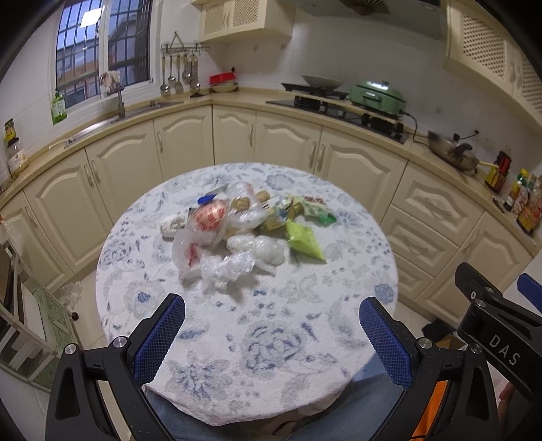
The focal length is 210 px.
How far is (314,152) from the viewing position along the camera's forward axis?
3.132ft

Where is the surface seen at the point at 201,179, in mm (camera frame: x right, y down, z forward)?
(-186, -158, 528)

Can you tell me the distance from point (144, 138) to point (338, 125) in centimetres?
103.2

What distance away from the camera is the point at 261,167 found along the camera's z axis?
23.41 inches

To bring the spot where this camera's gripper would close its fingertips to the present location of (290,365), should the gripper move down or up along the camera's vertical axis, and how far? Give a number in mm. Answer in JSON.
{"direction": "down", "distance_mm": 116}

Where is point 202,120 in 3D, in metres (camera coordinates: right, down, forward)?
(-0.456, -0.789, 1.193)

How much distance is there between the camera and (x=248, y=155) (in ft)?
4.088

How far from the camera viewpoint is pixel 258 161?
1223 millimetres

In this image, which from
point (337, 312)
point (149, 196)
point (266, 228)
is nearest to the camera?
point (337, 312)

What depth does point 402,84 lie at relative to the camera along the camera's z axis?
81.6 cm

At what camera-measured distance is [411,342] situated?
6.8 centimetres

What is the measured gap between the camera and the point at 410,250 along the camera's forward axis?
88.4cm

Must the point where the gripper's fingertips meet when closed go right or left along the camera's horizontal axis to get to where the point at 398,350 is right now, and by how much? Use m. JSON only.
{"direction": "right", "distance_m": 0.055}

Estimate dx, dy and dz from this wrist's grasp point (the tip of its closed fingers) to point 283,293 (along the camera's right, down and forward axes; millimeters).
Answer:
(19, 46, 172)

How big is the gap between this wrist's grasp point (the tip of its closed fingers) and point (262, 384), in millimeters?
146

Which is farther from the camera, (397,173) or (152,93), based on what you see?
(152,93)

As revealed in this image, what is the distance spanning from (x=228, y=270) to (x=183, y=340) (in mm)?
115

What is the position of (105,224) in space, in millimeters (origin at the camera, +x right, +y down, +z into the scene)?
(-1019, -88, 1000)

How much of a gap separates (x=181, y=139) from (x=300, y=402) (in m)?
1.411

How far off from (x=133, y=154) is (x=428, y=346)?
52.66 inches

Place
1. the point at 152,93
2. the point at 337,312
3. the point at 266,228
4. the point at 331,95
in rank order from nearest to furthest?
the point at 337,312
the point at 266,228
the point at 331,95
the point at 152,93

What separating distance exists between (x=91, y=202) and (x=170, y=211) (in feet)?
3.020

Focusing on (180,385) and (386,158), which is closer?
(180,385)

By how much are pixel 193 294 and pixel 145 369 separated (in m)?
0.234

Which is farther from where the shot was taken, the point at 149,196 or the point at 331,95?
the point at 331,95

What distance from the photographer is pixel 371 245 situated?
0.404 metres

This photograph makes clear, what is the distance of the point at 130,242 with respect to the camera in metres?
0.353
